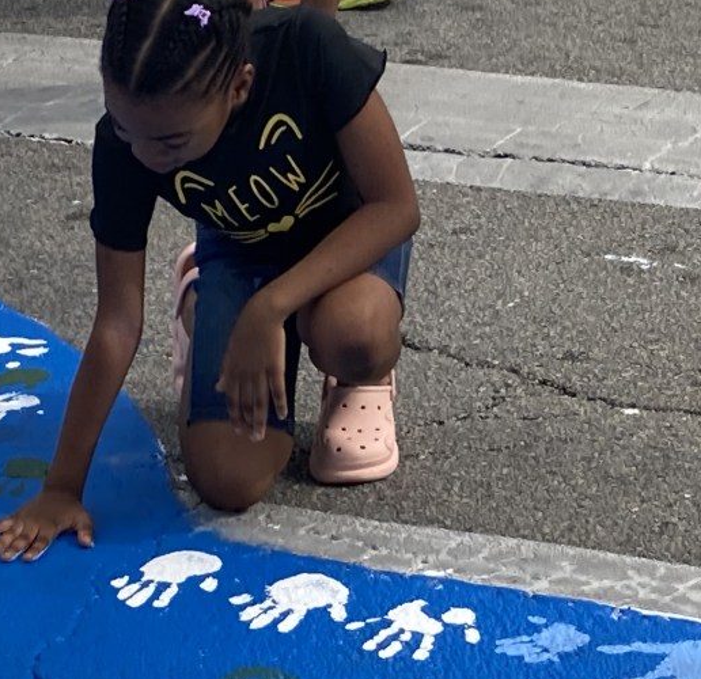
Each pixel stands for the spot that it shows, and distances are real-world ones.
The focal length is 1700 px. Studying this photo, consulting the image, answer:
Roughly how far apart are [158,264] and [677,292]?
1131 millimetres

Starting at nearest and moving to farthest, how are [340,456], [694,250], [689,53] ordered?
[340,456] → [694,250] → [689,53]

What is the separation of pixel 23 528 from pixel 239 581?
374 millimetres

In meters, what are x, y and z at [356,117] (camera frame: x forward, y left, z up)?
(2.62, -0.01, 0.34)

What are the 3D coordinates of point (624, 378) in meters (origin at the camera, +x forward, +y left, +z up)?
(3.20, -0.52, -0.07)

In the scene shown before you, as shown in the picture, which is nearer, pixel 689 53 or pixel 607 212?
pixel 607 212

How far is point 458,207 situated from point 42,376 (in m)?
1.19

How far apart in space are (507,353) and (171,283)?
0.78 m

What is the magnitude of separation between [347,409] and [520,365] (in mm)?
473

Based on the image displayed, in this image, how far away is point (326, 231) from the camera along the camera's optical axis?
2.86 m

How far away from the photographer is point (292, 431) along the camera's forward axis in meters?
2.95

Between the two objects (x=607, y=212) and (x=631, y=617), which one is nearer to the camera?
(x=631, y=617)

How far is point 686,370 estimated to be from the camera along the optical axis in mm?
3229

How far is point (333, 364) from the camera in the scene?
2801mm

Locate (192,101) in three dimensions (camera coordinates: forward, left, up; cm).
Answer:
(245, 23, 34)

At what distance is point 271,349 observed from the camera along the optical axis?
258 cm

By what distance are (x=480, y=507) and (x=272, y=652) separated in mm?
516

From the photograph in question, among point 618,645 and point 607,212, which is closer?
point 618,645

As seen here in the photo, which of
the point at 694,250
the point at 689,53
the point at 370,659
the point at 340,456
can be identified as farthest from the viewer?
the point at 689,53

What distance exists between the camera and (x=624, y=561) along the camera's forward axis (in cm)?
265

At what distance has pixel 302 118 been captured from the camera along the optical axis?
2.66 m

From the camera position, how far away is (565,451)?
9.73 feet

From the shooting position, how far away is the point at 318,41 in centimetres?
263
